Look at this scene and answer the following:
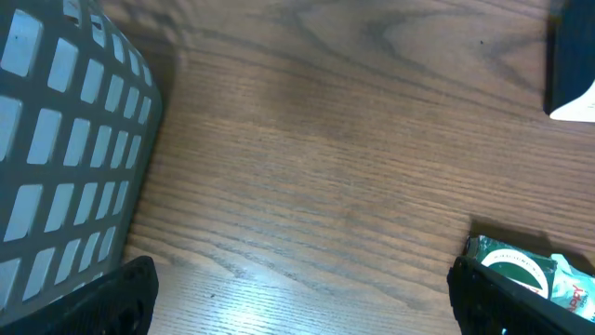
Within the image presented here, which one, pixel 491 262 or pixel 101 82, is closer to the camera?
pixel 101 82

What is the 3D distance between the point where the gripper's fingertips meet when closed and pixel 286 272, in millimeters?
191

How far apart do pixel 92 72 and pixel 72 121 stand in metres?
0.029

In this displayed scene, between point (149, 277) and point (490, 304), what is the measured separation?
0.312 ft

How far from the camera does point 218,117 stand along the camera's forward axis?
0.285 metres

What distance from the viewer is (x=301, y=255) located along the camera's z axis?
0.276 meters

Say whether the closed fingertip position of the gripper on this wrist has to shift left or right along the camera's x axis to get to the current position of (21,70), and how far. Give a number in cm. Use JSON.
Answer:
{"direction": "left", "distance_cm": 11.2}

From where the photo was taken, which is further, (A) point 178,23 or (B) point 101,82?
(A) point 178,23

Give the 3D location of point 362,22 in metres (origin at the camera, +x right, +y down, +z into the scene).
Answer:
(0.060, -0.140, 0.290)

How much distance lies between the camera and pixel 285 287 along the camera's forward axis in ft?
0.902

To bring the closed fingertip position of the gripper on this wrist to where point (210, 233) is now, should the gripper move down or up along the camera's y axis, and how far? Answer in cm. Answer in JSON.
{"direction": "down", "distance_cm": 2.6}

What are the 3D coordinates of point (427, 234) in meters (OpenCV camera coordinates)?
(0.117, 0.060, 0.276)

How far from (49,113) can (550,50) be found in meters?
0.395

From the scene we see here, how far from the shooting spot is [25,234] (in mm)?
142

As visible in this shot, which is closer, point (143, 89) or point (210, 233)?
point (143, 89)

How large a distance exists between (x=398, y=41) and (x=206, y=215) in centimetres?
24.5

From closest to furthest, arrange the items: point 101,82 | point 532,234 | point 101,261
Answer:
point 101,82, point 101,261, point 532,234

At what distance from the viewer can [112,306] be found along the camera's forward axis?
0.251 feet

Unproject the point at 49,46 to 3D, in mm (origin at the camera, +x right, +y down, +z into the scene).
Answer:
(-111, -54, 132)

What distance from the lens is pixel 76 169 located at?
0.553 ft

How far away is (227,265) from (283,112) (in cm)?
15.1

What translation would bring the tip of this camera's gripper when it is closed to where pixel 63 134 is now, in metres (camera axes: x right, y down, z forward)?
(-0.119, -0.051, 0.057)

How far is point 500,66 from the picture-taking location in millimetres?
285

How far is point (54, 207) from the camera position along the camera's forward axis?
0.158 m

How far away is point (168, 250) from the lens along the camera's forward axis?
278 mm

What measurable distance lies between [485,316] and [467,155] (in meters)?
0.240

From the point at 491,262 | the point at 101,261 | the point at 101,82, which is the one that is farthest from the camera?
the point at 491,262
